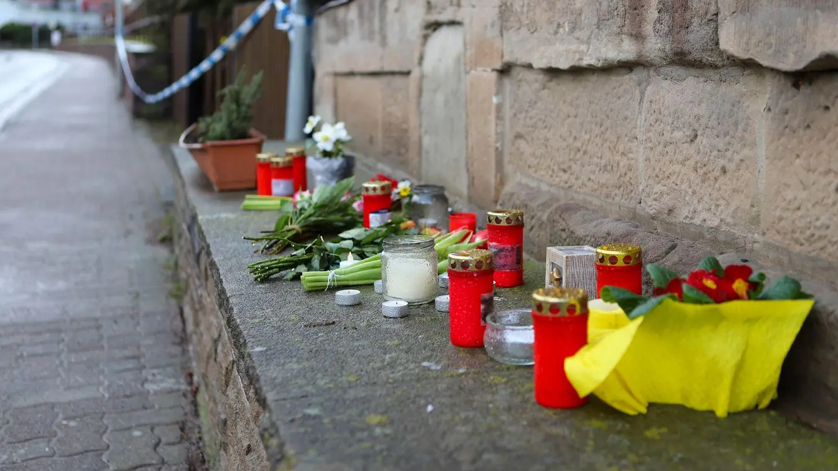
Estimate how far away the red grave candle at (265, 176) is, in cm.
434.8
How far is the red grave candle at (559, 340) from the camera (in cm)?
176.1
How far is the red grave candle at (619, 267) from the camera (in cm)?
215.2
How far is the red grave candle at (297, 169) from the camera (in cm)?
441.0
